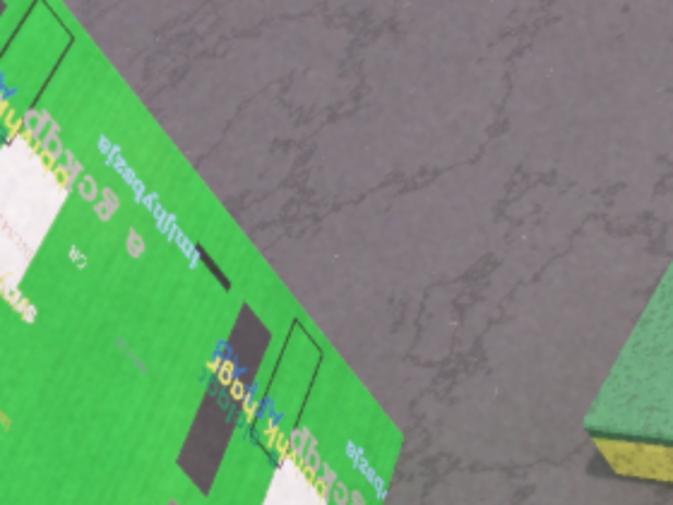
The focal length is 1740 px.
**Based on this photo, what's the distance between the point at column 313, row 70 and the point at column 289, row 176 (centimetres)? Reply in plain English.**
8.4 centimeters

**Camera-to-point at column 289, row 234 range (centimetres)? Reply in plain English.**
76.0 centimeters or so.

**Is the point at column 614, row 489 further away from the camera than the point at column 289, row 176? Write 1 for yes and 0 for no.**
0

